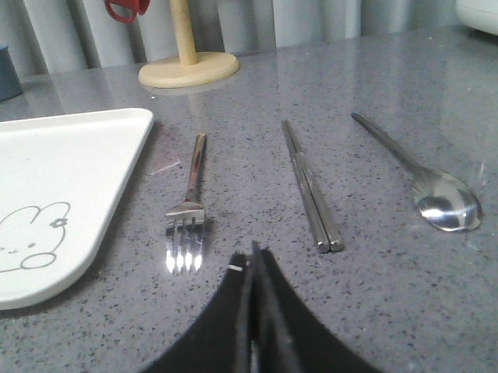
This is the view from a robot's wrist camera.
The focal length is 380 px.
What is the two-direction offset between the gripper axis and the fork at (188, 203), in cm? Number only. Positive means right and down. -4.4, +3.9
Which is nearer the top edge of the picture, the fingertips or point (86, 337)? the fingertips
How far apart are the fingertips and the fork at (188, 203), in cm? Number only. 15.4
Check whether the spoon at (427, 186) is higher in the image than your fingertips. yes
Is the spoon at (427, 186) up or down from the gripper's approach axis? down
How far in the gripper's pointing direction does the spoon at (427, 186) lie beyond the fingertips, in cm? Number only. 14.2
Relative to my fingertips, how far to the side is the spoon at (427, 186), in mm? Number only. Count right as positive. +117
